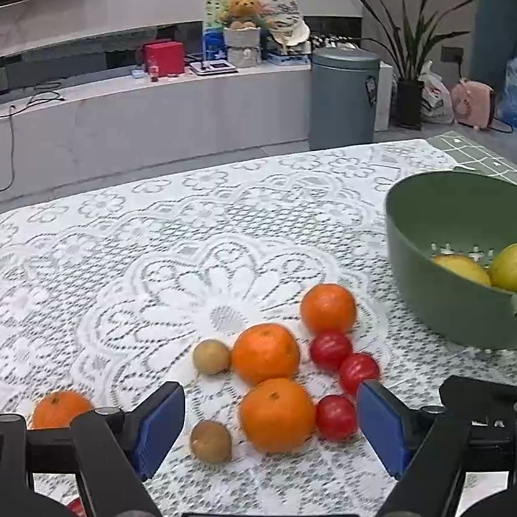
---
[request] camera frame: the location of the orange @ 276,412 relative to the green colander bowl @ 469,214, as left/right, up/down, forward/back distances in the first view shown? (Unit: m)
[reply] left: 0.199, down: 0.144 and back: 0.171
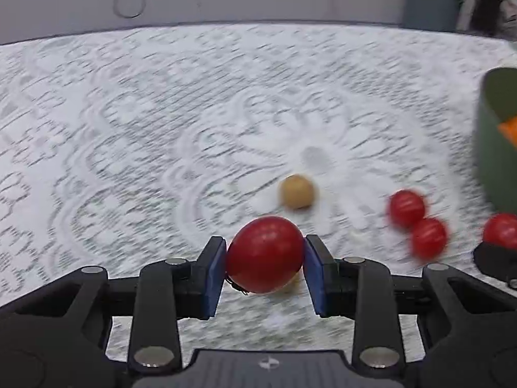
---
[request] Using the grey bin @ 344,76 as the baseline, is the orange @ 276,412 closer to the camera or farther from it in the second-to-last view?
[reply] closer
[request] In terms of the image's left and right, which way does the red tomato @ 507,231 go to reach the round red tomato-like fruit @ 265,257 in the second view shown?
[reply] left
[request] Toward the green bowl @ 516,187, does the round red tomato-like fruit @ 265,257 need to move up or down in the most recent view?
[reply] up
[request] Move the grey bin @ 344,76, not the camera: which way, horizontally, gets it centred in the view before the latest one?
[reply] left
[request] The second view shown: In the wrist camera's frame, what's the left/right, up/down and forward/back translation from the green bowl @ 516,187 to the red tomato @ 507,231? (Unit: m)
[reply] left: 0.059, down: 0.016 and back: 0.072
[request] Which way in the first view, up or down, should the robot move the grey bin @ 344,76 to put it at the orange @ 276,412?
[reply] down
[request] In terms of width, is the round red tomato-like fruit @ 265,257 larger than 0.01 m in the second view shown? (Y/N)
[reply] Y.
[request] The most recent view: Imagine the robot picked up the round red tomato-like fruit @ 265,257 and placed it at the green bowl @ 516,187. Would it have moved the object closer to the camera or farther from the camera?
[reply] farther
